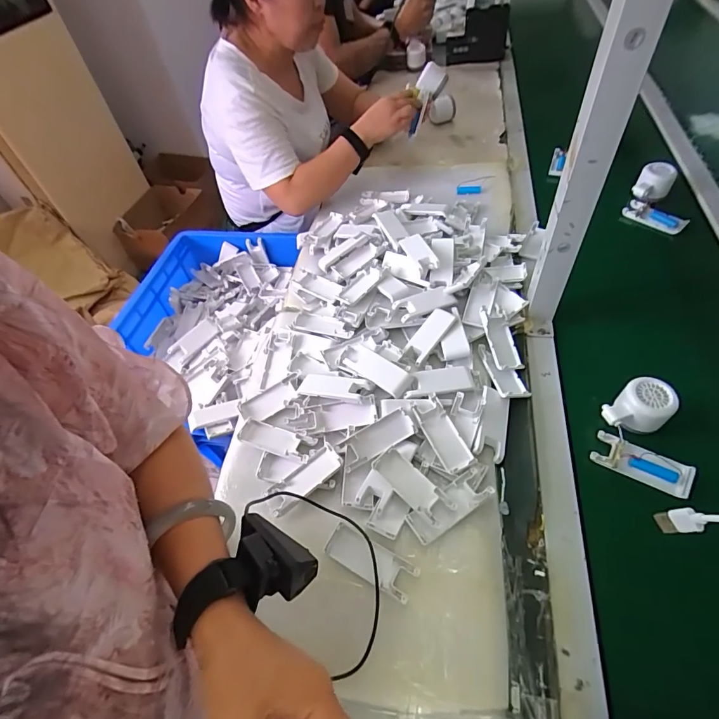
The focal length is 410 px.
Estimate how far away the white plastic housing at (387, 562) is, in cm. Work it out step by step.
Opposite edges: (324, 548), (407, 598)
Real size ~ 10.7 cm
Size in the image = sqrt((407 - 324)**2 + (598 - 548)**2) = 97 px
Depth = focal length * real size / size in the image = 410 * 10.7 / 97 = 45.2 cm
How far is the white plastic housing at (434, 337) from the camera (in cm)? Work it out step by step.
Opposite edges: (456, 315), (416, 365)
Real size ~ 9.7 cm
Size in the image = sqrt((456 - 416)**2 + (365 - 315)**2) = 64 px
Depth = focal length * real size / size in the image = 410 * 9.7 / 64 = 62.1 cm
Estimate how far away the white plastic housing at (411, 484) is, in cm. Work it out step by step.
Opposite edges: (380, 456), (432, 506)
Real size ~ 8.8 cm
Size in the image = sqrt((432 - 380)**2 + (506 - 456)**2) = 72 px
Depth = focal length * real size / size in the image = 410 * 8.8 / 72 = 50.1 cm
